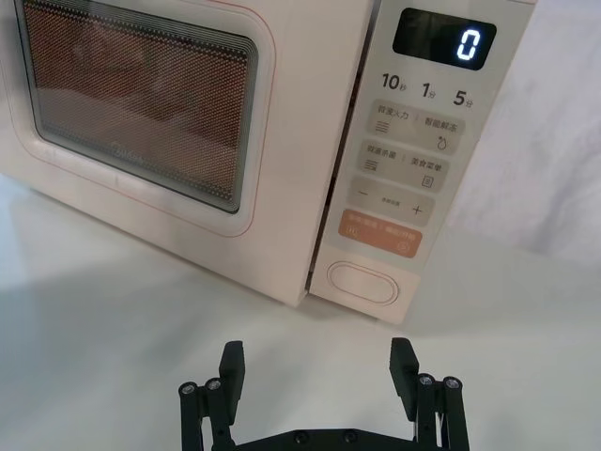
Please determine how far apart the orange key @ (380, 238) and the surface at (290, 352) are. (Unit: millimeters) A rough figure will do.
107
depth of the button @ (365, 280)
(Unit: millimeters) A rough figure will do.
292
